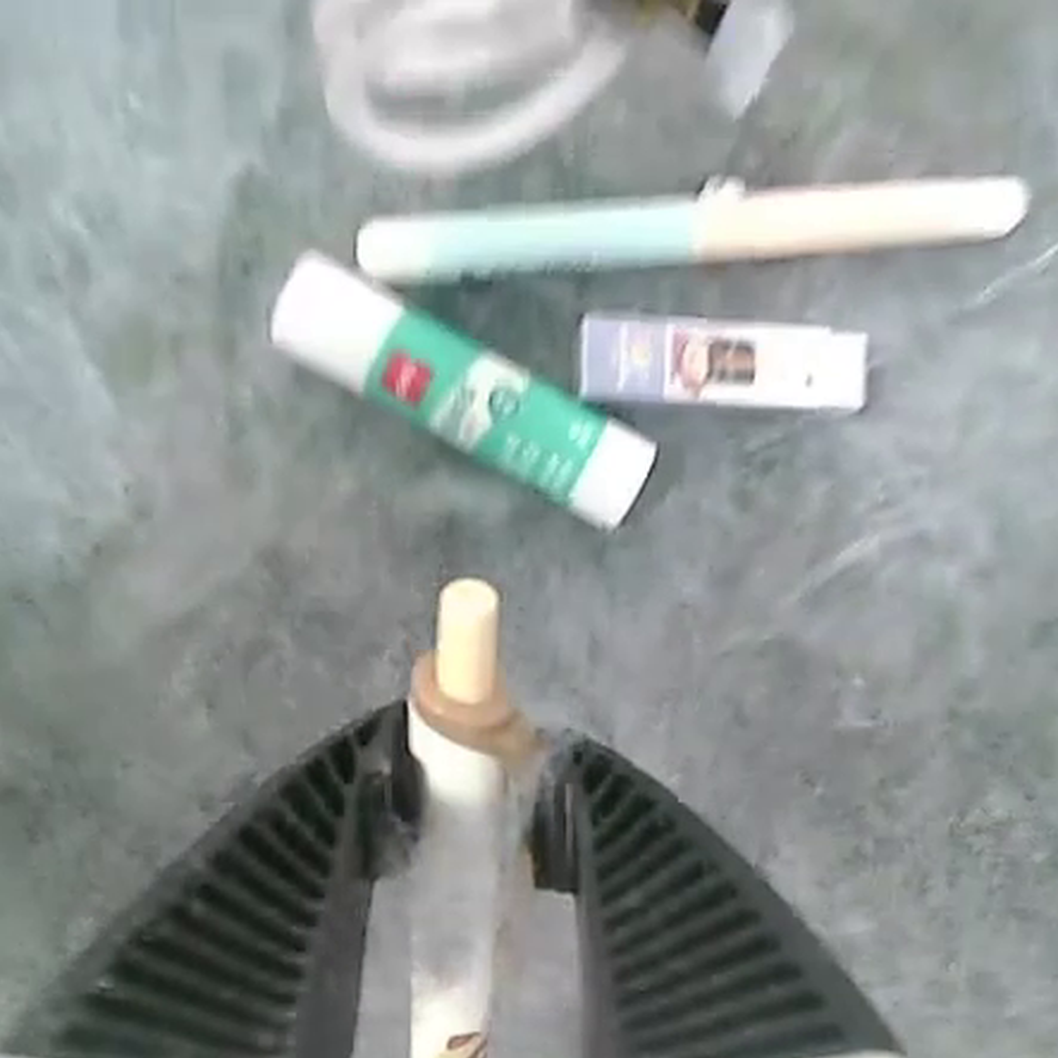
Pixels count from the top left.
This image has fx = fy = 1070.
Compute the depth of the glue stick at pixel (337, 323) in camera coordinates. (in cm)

21.8 cm.

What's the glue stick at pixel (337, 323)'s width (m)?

0.020 m.

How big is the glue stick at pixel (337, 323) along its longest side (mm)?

83 mm.

